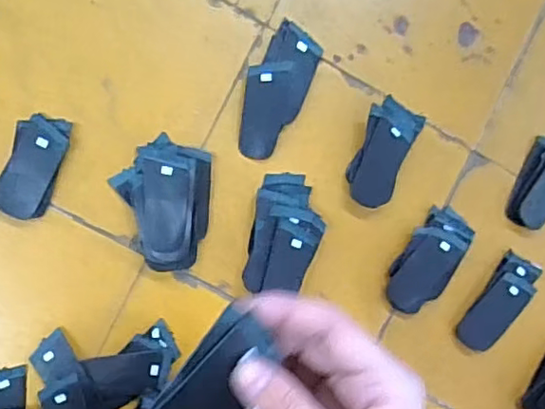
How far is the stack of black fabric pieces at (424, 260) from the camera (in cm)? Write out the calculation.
Edge pixels: (459, 215), (394, 310)
Actual size ≈ 9.5 cm
Size in pixels = √((459 − 394)² + (310 − 215)²) = 115 px
Focal length ≈ 600 px
Depth = focal length × actual size ÷ size in pixels = 600 × 9.5 ÷ 115 = 49.6 cm
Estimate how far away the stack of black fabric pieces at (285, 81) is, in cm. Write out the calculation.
Edge pixels: (300, 28), (246, 157)
Actual size ≈ 11.0 cm
Size in pixels = √((300 − 246)² + (157 − 28)²) = 140 px
Depth = focal length × actual size ÷ size in pixels = 600 × 11.0 ÷ 140 = 47.1 cm
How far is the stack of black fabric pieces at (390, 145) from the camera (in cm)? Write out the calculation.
Edge pixels: (402, 105), (357, 204)
Actual size ≈ 8.7 cm
Size in pixels = √((402 − 357)² + (204 − 105)²) = 109 px
Depth = focal length × actual size ÷ size in pixels = 600 × 8.7 ÷ 109 = 47.9 cm
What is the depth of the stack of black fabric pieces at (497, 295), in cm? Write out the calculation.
Edge pixels: (529, 261), (468, 349)
Actual size ≈ 9.0 cm
Size in pixels = √((529 − 468)² + (349 − 261)²) = 107 px
Depth = focal length × actual size ÷ size in pixels = 600 × 9.0 ÷ 107 = 50.5 cm
